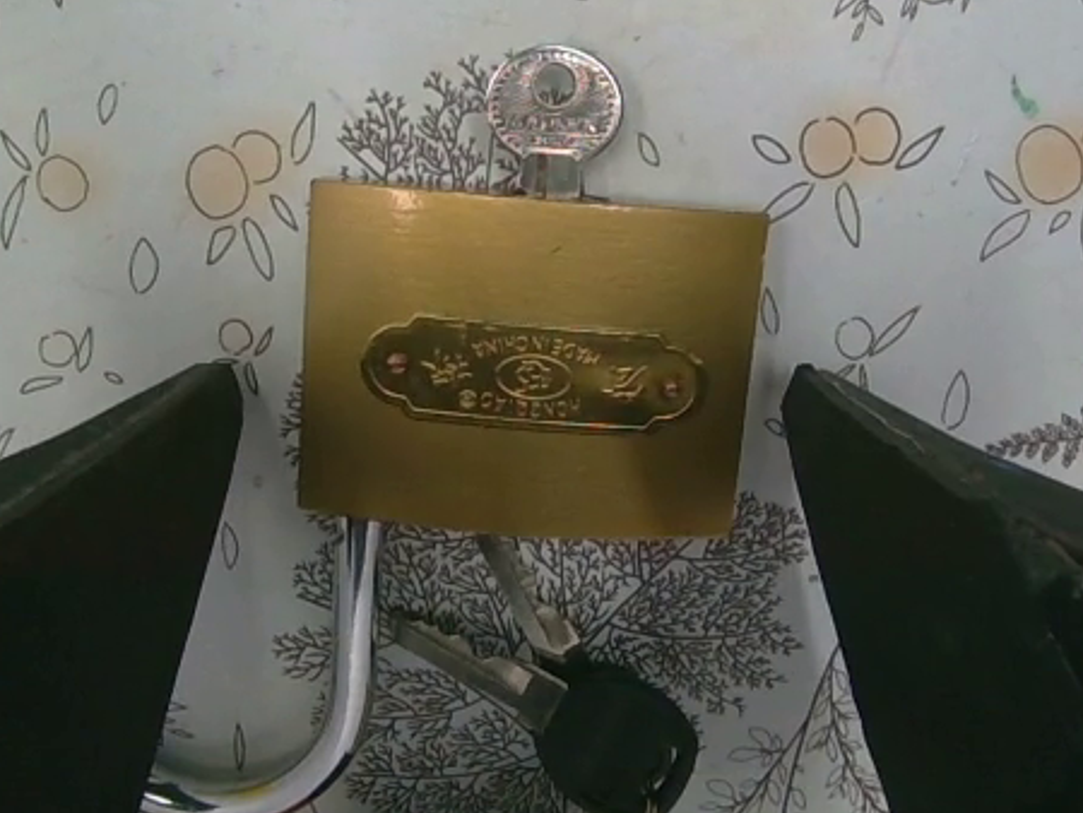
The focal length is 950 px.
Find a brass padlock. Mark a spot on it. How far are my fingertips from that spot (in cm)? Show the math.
Where the fingertips would meet: at (513, 390), depth ~ 14.9 cm
Brass padlock: at (528, 362), depth ~ 13.5 cm
Ahead = object depth - fingertip depth = 13.5 - 14.9 = -1.4 cm
Right of the fingertips ~ 0.2 cm
Down from the fingertips ~ -0.6 cm
Distance = sqrt(ahead**2 + right**2 + down**2) = sqrt((-1.4)**2 + 0.2**2 + (-0.6)**2) = 1.5 cm
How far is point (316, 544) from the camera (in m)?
0.156
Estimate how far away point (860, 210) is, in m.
0.151
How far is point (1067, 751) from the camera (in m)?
0.075
